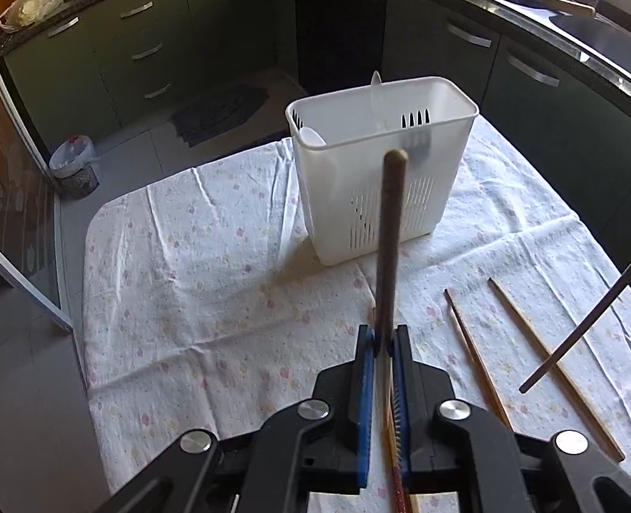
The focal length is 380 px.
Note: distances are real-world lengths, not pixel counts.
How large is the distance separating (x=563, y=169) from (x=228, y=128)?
1434mm

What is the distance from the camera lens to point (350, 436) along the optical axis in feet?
0.252

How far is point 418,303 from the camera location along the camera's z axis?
342mm

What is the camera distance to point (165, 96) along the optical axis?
1.629m

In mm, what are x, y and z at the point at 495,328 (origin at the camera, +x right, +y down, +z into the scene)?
(167, 70, 320)

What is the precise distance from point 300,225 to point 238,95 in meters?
1.642

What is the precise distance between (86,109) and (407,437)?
189.0 cm

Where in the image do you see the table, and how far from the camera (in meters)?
[171, 272], 0.381 meters

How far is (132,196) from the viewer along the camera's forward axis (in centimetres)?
45.5

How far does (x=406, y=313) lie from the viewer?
0.336 metres

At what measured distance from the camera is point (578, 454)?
5.4 centimetres

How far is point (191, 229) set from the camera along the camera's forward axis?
414mm

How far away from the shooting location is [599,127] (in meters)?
0.512

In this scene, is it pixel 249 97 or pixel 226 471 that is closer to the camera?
pixel 226 471

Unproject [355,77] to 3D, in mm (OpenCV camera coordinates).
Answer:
(124, -632, 1217)

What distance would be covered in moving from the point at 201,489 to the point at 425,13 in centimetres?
99.8

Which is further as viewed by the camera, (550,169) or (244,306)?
(550,169)

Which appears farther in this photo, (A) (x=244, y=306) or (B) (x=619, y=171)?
(B) (x=619, y=171)
